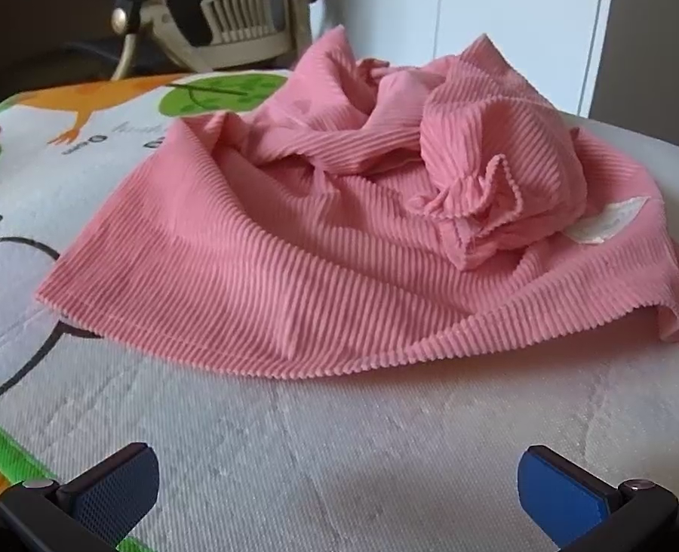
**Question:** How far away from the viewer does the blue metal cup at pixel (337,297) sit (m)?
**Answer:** not in the image

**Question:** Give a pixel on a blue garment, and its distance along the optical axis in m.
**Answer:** can't see any blue garment

**Question:** For this image, is the point at (438,535) less than 0.11 m away from the camera? (yes/no)
**Answer:** no

